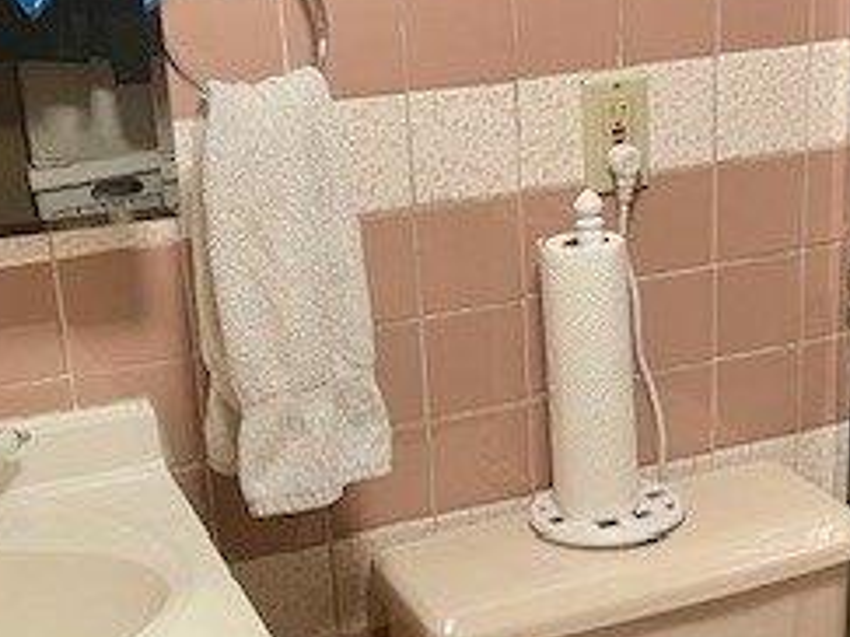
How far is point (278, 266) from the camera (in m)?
1.48
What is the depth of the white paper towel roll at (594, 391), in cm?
165.4
